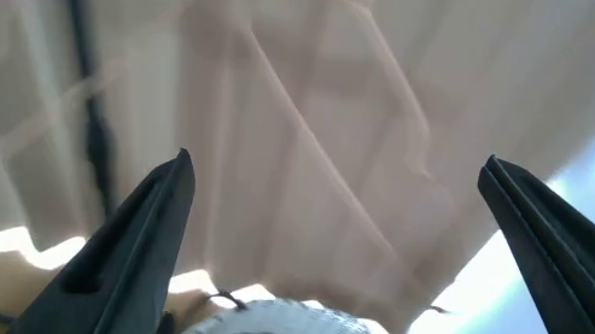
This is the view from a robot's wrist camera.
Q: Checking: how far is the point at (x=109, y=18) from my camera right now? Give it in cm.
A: 66.7
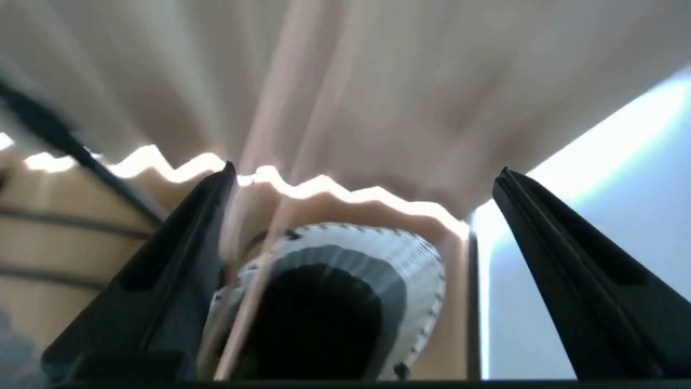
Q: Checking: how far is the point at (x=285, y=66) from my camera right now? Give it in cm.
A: 62.6
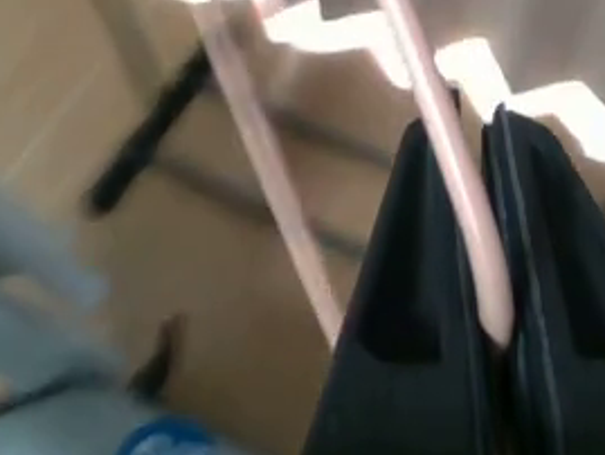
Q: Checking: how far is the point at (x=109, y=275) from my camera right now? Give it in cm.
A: 116.3
